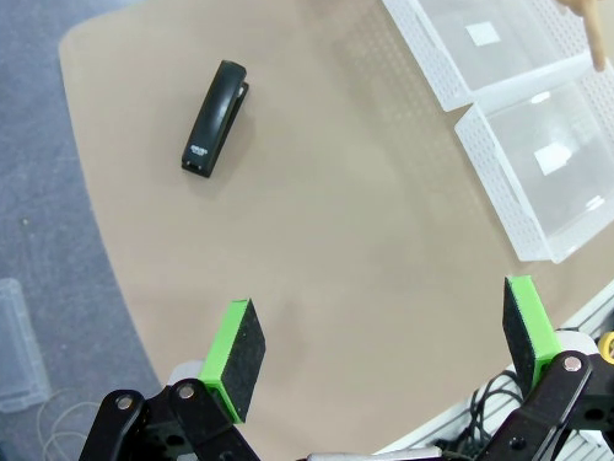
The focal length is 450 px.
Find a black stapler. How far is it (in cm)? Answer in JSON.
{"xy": [229, 89], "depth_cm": 43.7}
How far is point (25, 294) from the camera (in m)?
1.09
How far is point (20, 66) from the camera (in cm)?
128.1
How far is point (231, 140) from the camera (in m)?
0.48
